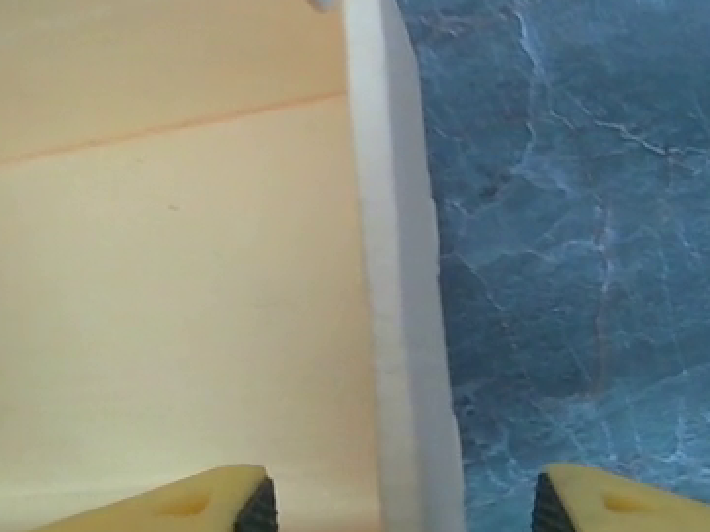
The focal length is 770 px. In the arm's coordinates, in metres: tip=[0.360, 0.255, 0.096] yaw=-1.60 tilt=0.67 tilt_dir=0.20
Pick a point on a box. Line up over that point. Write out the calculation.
Box: at (104, 225)
Spot straight below the gripper: (404, 498)
Gap right in the image ≈ -0.073 m
Gap up in the image ≈ 0.045 m
Image right, in the arm's axes = (cos(yaw), sin(yaw)) = (cos(-1.60), sin(-1.60)) = (-0.029, -1.000)
Image up, in the arm's axes = (-sin(yaw), cos(yaw)) = (1.000, -0.029)
Move = gap right × image right + gap up × image up = -0.073 × (-0.029, -1.000) + 0.045 × (1.000, -0.029) = (0.047, 0.072) m
New position = tip + move = (0.360, 0.255) + (0.047, 0.072) = (0.407, 0.327) m
Distance to move = √(0.047² + 0.072²) = 0.086 m
Lined up before moving (within 0.02 m)? 0.086 ≥ 0.02, so no
